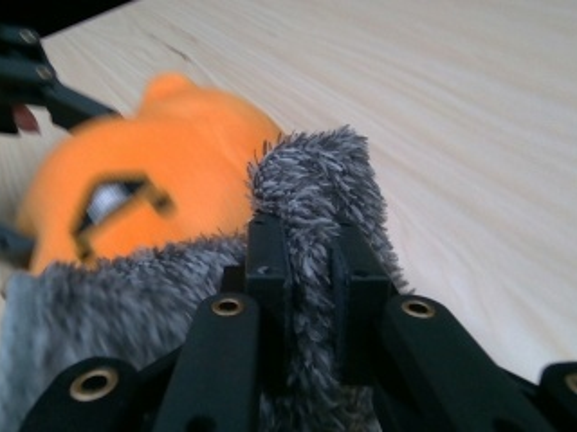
Q1. Need depth of the grey cloth at 150,305 from the camera.
a) 8.9 centimeters
b) 16.3 centimeters
A1. a

Q2. What is the direct line distance between the grey cloth at 150,305 and the spot at pixel 401,341?
a) 11.4 centimeters
b) 5.7 centimeters
c) 2.8 centimeters
A2. b

Q3. Could you tell me how far apart the spot at pixel 357,283 and the spot at pixel 550,125 really are?
a) 45.6 centimeters
b) 12.5 centimeters
c) 6.5 centimeters
d) 23.9 centimeters
A3. d

Q4. In this picture, how far from the camera is the spot at pixel 401,341?
a) 52.3 centimeters
b) 12.7 centimeters
c) 6.3 centimeters
d) 25.8 centimeters
A4. c

Q5. Does the spot at pixel 550,125 appear deeper in the image than the spot at pixel 300,391?
a) No
b) Yes
A5. b

Q6. Can you tell me which is farther away, the spot at pixel 211,206 or the spot at pixel 357,283?
a) the spot at pixel 211,206
b) the spot at pixel 357,283
A6. a

Q7. Determine whether the spot at pixel 538,168 or the spot at pixel 401,107 is closer to the camera.
a) the spot at pixel 538,168
b) the spot at pixel 401,107
A7. a

Q8. Now find how far the spot at pixel 300,391 is from the spot at pixel 401,107.
a) 240.8 centimeters
b) 51.5 centimeters
c) 111.4 centimeters
d) 23.8 centimeters
A8. d

